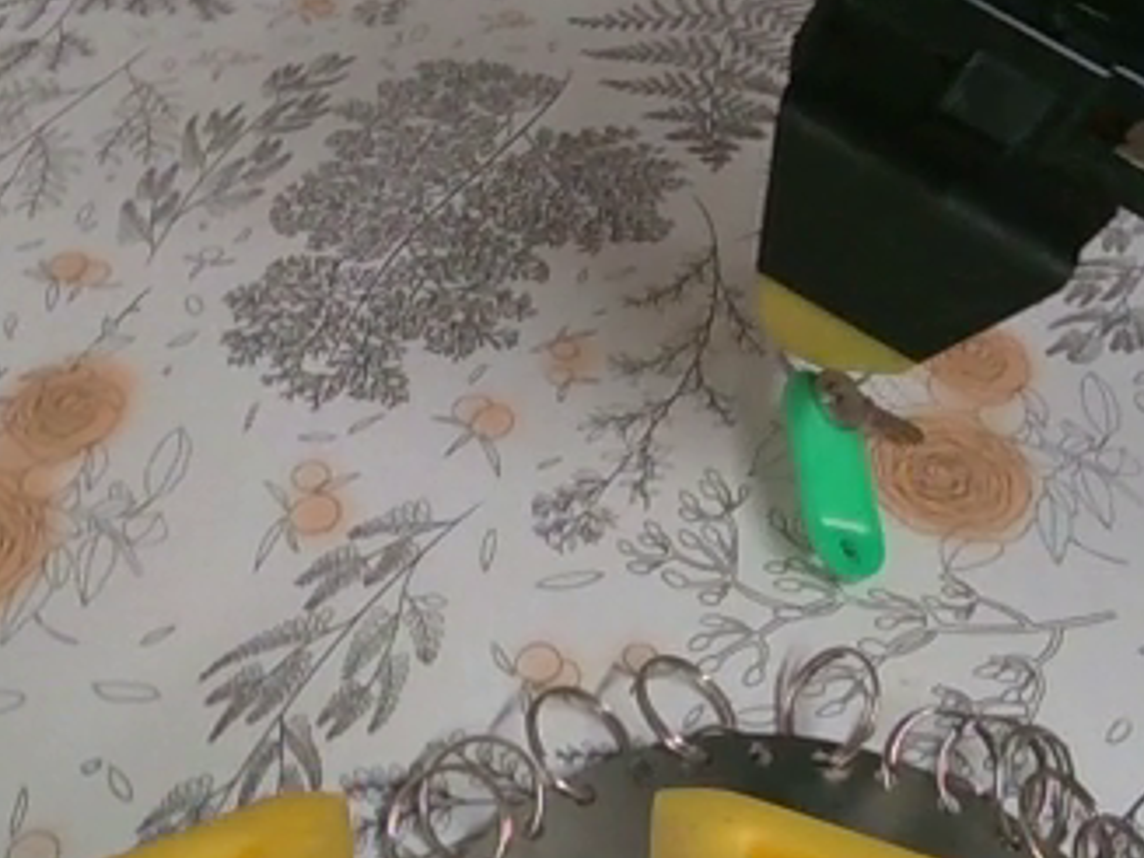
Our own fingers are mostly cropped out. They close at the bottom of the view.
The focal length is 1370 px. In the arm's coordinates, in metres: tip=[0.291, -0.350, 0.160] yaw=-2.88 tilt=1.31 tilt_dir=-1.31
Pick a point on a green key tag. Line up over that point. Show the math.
Green key tag: at (841, 523)
Where the gripper would land: below the picture
Offset right in the picture ≈ 0.075 m
Offset up in the picture ≈ 0.145 m
Picture right, in the arm's axes = (cos(yaw), sin(yaw)) = (cos(-2.88), sin(-2.88)) = (-0.966, -0.259)
Picture up, in the arm's axes = (-sin(yaw), cos(yaw)) = (0.259, -0.966)
Move = offset right * picture right + offset up * picture up = 0.075 * (-0.966, -0.259) + 0.145 * (0.259, -0.966) = (-0.035, -0.159) m
New position = tip + move = (0.291, -0.350) + (-0.035, -0.159) = (0.256, -0.509) m
Length of the move = sqrt((-0.035)^2 + (-0.159)^2) = 0.163 m
Lined up before the move (within 0.02 m)? 0.163 >= 0.02, so no
